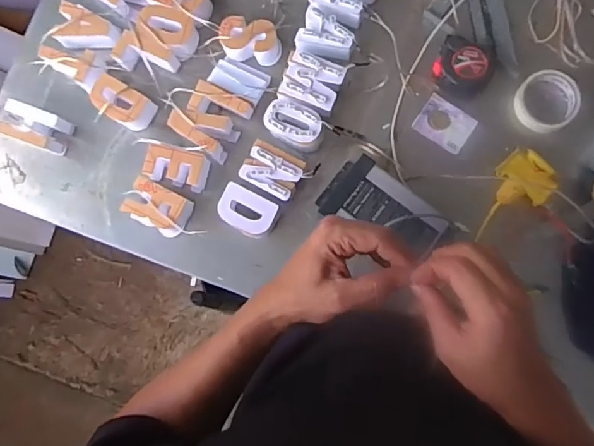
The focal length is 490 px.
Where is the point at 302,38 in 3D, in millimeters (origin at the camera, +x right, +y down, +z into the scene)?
(8, -278, 743)

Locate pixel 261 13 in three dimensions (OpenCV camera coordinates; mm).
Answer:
(-59, -346, 820)

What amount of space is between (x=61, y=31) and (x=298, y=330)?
0.591 m

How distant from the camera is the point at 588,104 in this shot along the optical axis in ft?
2.448

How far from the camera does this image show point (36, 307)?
5.304 feet

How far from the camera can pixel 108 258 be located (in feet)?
5.387

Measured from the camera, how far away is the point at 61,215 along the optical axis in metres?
0.786

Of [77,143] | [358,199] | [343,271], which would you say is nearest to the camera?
[343,271]

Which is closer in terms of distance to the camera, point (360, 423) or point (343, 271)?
point (343, 271)

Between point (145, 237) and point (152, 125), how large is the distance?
17.7cm

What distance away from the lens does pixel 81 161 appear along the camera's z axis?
31.23 inches

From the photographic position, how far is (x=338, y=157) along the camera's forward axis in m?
0.767

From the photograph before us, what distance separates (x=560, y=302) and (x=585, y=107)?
0.304 metres

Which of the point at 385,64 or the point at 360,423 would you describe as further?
the point at 385,64

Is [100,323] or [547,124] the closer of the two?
[547,124]

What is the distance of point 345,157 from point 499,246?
28.1cm

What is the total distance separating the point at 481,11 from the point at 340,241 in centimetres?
57.9

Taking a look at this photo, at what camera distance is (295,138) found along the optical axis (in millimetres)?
728

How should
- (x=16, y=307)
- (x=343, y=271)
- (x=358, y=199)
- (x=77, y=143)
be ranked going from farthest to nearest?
(x=16, y=307) → (x=77, y=143) → (x=358, y=199) → (x=343, y=271)

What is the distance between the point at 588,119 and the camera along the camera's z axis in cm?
74.6

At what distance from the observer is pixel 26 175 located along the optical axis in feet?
2.631

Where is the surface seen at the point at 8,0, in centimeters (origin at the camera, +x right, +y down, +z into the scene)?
(-85.4, -66.0, 150.0)

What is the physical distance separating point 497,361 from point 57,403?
6.130ft
